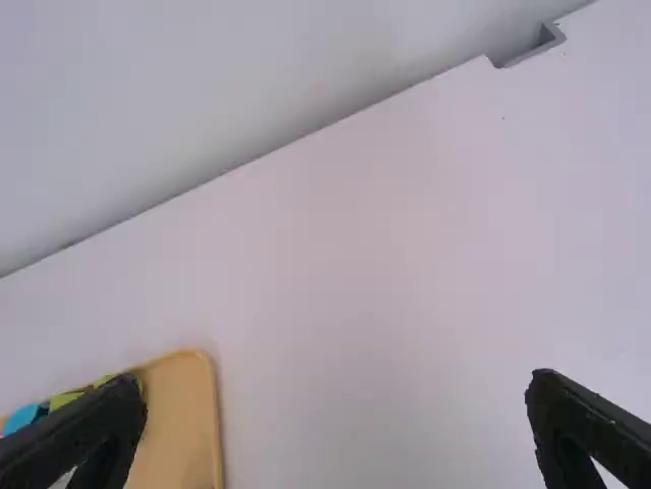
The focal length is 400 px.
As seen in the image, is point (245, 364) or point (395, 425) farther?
point (245, 364)

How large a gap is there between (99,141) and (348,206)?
0.881 ft

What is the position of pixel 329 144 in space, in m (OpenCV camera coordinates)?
(-0.005, -0.108, 0.412)

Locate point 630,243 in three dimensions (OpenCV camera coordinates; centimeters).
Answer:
(20.3, -0.3, 26.9)

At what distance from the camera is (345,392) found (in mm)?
293

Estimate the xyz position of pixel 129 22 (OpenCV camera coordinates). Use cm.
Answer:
(-16.8, -18.5, 32.3)

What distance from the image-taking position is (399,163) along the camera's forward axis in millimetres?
369

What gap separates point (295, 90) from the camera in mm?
406

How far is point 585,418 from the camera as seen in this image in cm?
7.3

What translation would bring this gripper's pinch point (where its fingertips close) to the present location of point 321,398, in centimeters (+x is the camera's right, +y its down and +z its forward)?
(-1.0, 7.8, 20.3)

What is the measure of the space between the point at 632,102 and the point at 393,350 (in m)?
0.275

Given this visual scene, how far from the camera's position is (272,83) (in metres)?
0.394

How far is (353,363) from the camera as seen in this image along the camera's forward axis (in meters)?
0.301

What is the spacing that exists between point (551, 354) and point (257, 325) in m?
0.226

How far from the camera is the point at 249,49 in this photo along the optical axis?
14.22 inches

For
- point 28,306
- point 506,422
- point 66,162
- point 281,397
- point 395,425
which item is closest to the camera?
point 506,422

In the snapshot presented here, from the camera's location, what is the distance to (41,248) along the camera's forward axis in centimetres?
51.5

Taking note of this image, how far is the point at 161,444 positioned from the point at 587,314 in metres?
0.338

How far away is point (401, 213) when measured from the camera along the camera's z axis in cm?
34.4

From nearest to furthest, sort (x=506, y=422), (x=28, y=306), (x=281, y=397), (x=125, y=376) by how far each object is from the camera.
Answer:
(x=506, y=422) < (x=281, y=397) < (x=125, y=376) < (x=28, y=306)

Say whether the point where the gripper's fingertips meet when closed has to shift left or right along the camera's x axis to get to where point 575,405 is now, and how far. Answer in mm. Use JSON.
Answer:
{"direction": "right", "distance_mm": 46}

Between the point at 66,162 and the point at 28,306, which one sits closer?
the point at 66,162

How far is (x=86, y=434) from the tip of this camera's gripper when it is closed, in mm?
51

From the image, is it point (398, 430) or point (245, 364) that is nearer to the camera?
point (398, 430)

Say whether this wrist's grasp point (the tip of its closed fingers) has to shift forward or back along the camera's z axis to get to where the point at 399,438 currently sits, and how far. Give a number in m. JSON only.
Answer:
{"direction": "forward", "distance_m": 0.172}

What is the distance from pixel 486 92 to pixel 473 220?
0.139 meters

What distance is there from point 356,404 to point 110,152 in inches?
14.14
